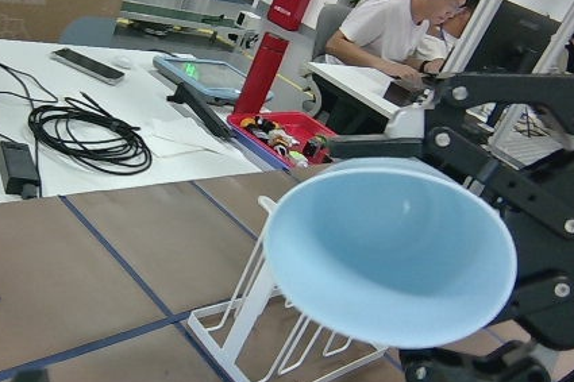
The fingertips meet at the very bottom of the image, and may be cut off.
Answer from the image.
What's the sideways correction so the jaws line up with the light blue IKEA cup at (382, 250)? Right 0.064 meters
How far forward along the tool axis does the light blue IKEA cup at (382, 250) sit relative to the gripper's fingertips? 0.106 meters
